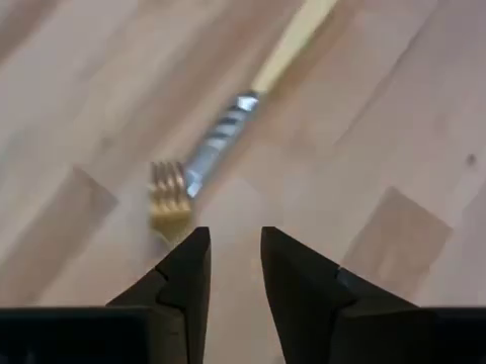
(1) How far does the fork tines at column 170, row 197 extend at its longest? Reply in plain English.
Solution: The longest side of the fork tines at column 170, row 197 is approximately 5.0 cm.
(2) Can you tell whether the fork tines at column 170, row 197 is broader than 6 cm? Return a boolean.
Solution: False
